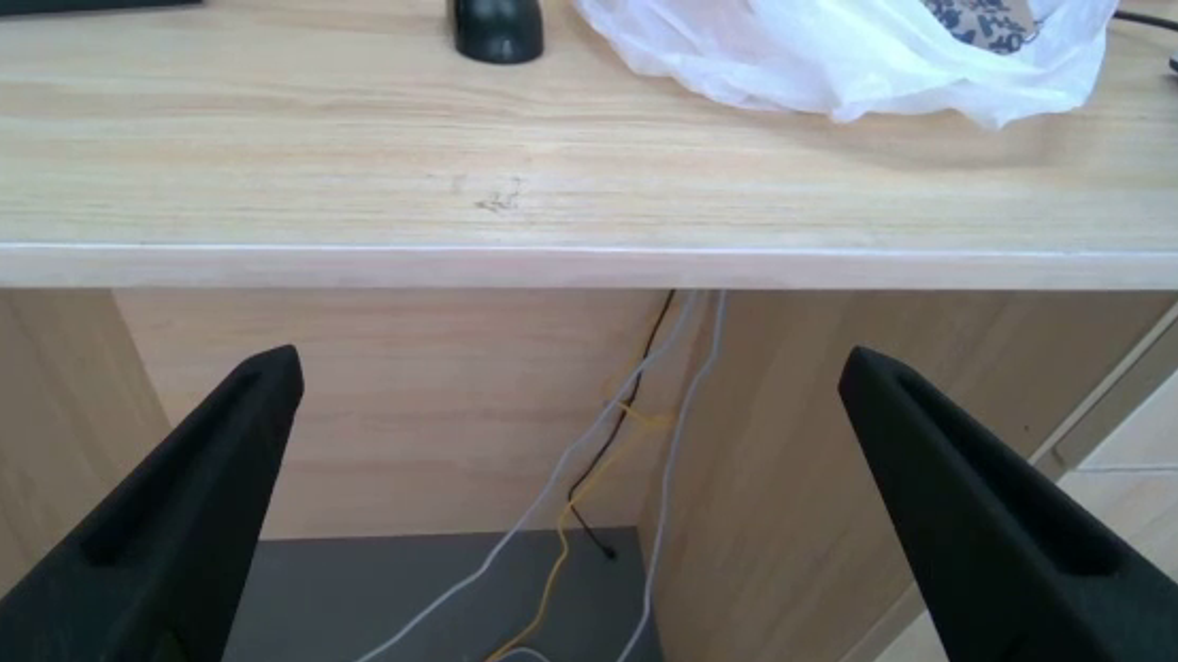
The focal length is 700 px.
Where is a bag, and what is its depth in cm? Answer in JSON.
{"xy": [840, 60], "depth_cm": 31.6}
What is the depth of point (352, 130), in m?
0.319
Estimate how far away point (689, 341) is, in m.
0.929
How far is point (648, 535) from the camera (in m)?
1.176
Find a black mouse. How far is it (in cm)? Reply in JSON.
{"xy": [505, 43], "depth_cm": 37.8}
